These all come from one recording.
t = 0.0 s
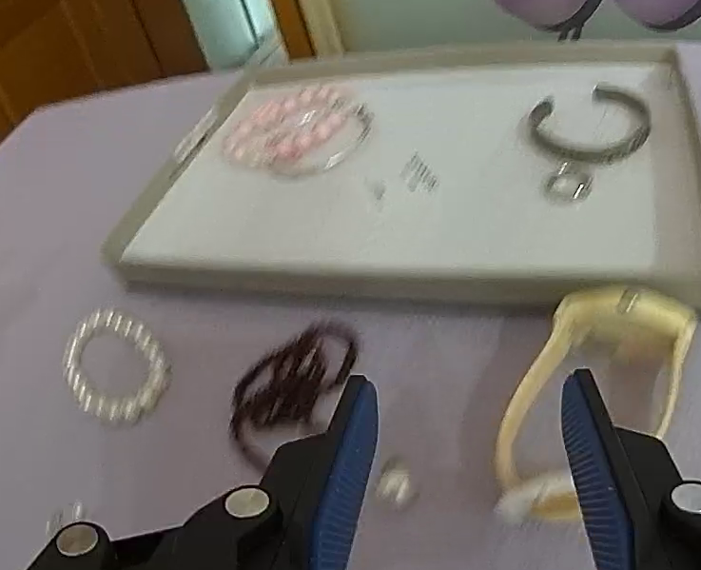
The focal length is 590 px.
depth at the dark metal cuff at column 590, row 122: 29.5 centimetres
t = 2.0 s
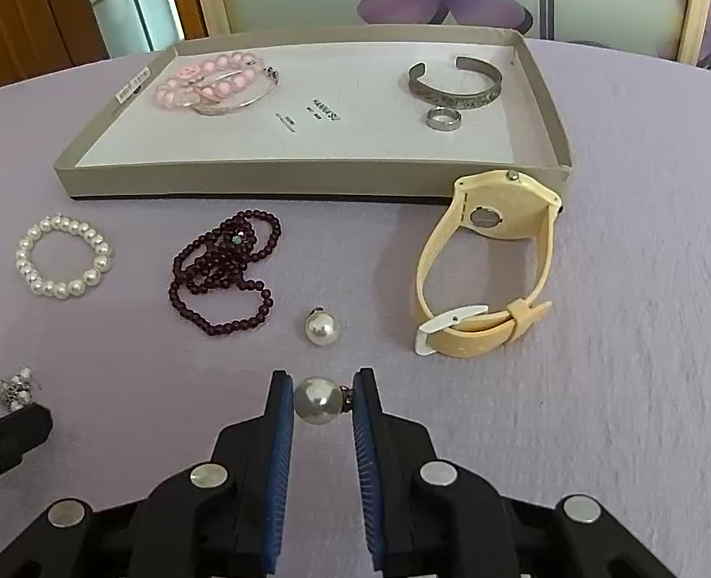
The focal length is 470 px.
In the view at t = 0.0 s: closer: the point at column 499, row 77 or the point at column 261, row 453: the point at column 261, row 453
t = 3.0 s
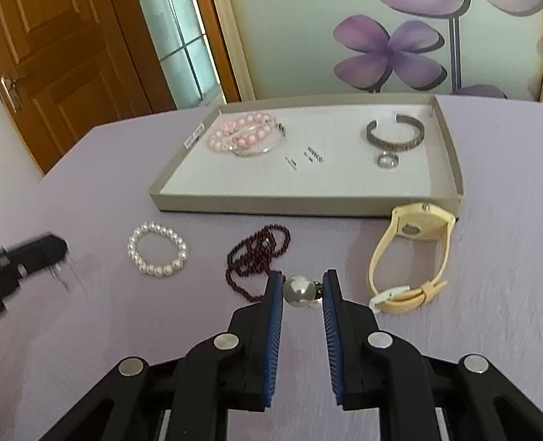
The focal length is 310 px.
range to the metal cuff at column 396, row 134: 32.6 centimetres
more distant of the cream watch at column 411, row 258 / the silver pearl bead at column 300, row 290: the cream watch
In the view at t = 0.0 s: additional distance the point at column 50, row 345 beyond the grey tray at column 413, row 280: 8.1 centimetres
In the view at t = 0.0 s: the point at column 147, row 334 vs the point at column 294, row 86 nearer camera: the point at column 147, row 334
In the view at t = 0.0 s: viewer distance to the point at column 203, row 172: 36.7 centimetres
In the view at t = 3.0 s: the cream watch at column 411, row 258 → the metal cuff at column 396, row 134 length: 17.1 centimetres
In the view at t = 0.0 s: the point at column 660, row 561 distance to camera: 6.6 centimetres
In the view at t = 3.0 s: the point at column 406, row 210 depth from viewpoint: 20.5 centimetres
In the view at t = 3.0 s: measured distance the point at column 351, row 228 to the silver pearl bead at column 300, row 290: 14.1 centimetres
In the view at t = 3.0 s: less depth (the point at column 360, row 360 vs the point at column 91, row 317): the point at column 360, row 360
